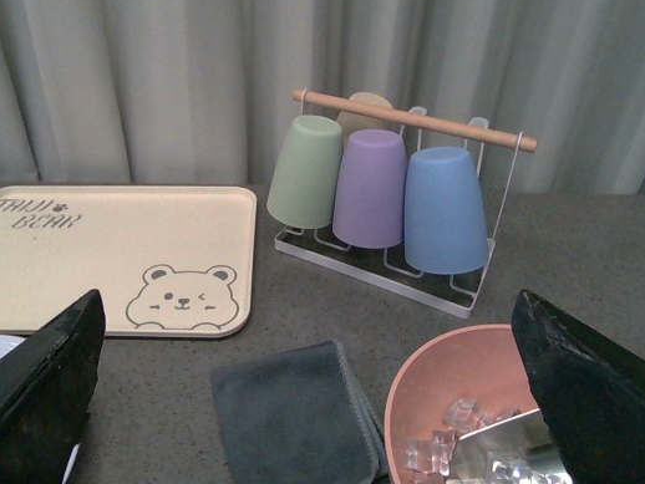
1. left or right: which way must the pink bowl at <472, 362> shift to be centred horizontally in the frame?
left
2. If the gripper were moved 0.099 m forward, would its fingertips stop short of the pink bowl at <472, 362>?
Yep
